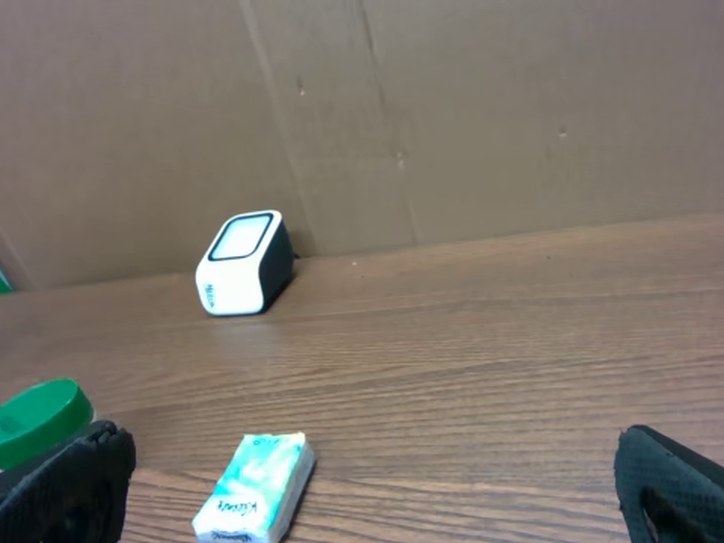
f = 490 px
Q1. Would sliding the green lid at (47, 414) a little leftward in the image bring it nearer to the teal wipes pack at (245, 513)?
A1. no

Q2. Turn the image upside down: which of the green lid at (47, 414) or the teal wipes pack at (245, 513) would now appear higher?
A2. the teal wipes pack

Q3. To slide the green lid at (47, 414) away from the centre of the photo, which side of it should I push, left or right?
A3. right

